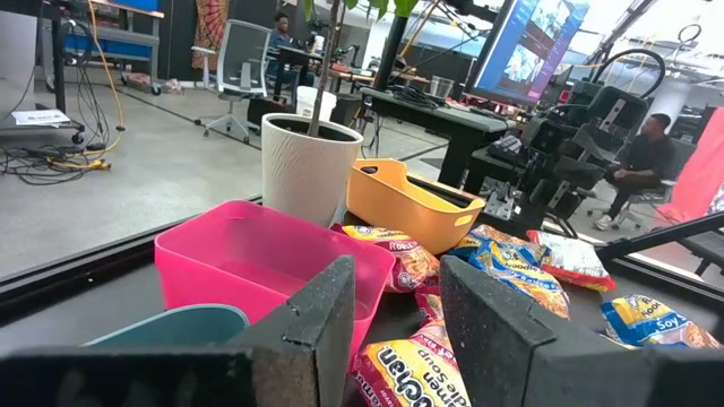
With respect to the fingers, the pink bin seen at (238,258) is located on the left.
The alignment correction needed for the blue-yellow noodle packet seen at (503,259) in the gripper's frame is 17.0 centimetres to the right and 17.2 centimetres down.
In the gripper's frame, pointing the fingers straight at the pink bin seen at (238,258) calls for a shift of 14.9 centimetres to the left and 13.2 centimetres down.
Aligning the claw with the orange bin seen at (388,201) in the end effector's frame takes 2.2 centimetres to the right and 11.8 centimetres down.
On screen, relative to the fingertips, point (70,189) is higher.
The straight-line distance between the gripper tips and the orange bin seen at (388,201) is 42.1 centimetres.
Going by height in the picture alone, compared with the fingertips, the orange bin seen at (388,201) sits higher.
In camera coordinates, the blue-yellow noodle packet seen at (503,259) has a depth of 47.7 centimetres.
